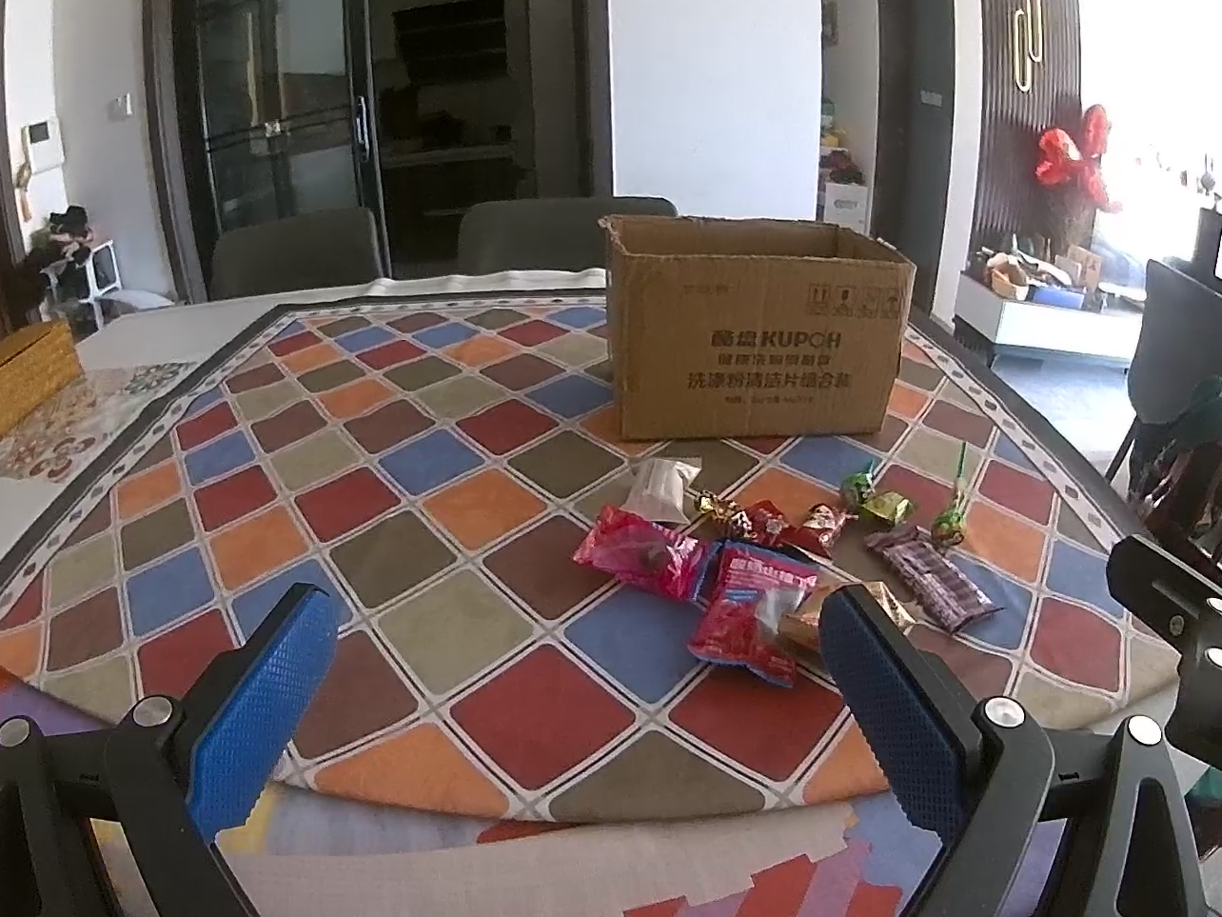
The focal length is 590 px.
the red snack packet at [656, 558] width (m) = 0.037
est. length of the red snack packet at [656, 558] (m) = 0.070
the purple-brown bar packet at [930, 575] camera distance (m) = 0.302
